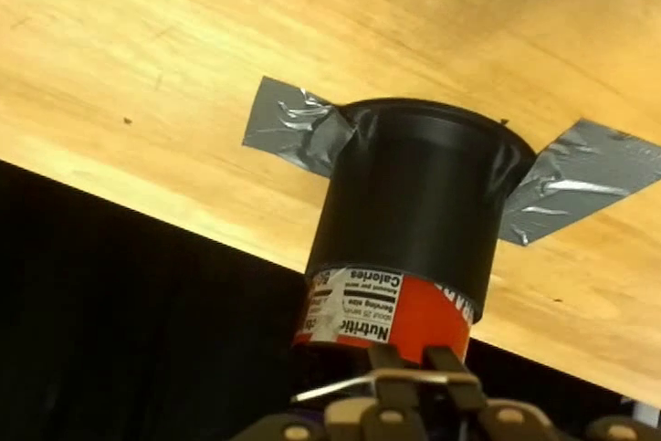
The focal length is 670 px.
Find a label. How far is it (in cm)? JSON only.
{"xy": [374, 306], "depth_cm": 26.1}
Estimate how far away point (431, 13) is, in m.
0.216
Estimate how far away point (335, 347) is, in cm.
26.2
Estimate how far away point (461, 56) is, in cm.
23.2
